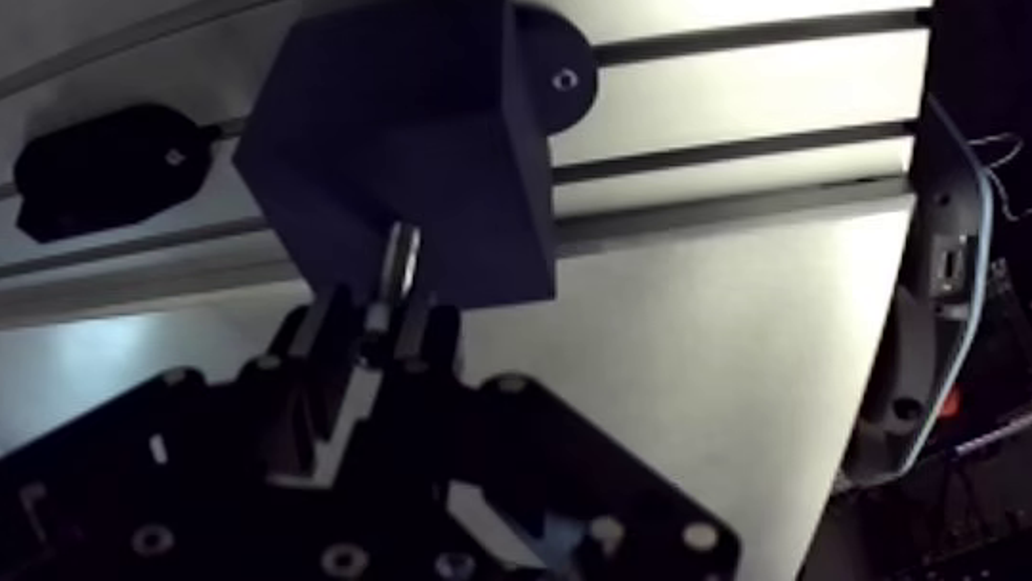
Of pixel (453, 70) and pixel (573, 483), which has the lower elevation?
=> pixel (453, 70)
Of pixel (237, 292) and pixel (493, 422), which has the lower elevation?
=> pixel (237, 292)
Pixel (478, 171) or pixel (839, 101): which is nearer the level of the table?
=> pixel (839, 101)
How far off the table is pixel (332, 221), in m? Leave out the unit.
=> 0.068
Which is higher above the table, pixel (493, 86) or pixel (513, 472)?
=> pixel (513, 472)
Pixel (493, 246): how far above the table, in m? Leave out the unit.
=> 0.068
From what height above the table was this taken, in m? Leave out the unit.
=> 0.218
